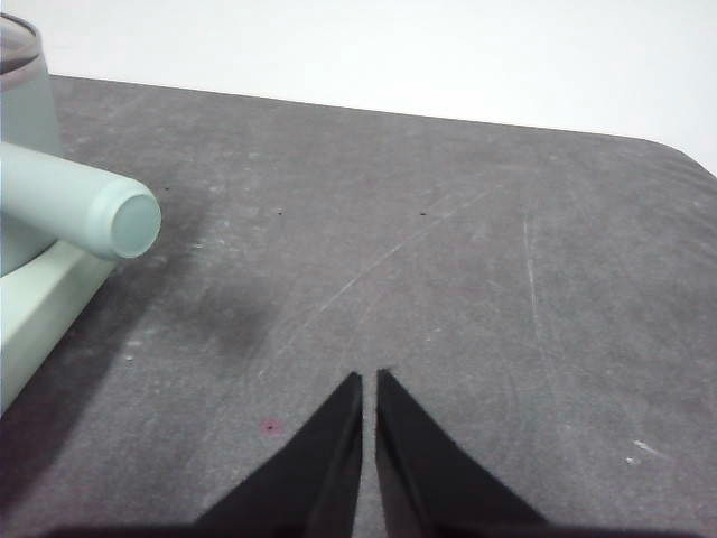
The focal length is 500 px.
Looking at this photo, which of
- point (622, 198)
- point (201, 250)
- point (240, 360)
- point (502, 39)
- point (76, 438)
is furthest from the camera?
point (502, 39)

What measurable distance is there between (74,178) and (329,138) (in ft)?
1.376

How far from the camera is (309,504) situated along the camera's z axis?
0.231ft

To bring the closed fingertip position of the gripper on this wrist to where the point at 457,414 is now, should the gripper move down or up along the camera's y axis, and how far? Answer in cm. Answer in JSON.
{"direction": "down", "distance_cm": 4.7}

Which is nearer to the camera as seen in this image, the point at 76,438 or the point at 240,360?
the point at 76,438

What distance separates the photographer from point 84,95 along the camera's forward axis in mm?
605

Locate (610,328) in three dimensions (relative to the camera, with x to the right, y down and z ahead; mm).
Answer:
(163, 41, 342)

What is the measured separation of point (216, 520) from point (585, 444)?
240 mm

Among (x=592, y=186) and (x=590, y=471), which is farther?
(x=592, y=186)

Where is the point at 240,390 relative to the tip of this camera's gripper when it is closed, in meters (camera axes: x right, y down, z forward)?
(-0.067, 0.034, 0.140)

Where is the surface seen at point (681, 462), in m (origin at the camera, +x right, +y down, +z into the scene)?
(0.159, 0.099, 0.257)

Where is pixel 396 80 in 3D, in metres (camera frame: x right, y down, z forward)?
(0.038, -0.248, 0.668)

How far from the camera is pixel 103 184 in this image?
178 millimetres

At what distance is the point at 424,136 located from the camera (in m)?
0.625

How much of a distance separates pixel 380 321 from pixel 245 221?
0.154 meters

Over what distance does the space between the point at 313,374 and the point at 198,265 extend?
0.128m

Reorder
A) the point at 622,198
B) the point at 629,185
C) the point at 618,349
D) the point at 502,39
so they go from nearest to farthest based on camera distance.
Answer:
1. the point at 618,349
2. the point at 622,198
3. the point at 629,185
4. the point at 502,39

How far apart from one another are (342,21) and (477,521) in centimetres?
66.4

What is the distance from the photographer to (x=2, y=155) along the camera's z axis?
0.652 ft

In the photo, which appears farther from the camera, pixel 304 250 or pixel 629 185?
pixel 629 185

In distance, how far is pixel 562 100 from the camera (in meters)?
0.673

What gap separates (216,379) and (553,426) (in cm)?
17.9

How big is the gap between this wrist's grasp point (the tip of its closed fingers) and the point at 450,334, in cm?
20.2

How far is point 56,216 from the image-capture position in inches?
7.12

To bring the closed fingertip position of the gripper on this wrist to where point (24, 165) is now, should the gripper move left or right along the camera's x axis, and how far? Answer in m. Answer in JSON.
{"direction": "left", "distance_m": 0.132}

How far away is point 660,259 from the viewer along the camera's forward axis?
1.409 ft

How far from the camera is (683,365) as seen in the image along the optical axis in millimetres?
318
